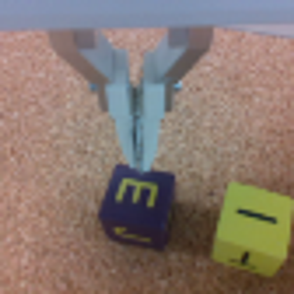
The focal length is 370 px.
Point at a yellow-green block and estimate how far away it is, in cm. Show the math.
Pixel: (253, 232)
Endpoints: (243, 268), (265, 194)
Span in the image = sqrt((265 - 243)^2 + (268 - 194)^2) = 77 px
Physical span ≈ 4.1 cm
Depth = focal length * physical span / span in the image = 370 * 4.1 / 77 = 19.7 cm
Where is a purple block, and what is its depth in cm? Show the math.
Pixel: (134, 208)
Endpoints: (108, 202), (170, 212)
Span in the image = sqrt((170 - 108)^2 + (212 - 202)^2) = 63 px
Physical span ≈ 3.3 cm
Depth = focal length * physical span / span in the image = 370 * 3.3 / 63 = 19.4 cm
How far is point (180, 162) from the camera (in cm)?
24.6
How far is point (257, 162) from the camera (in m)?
0.242
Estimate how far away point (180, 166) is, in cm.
24.4
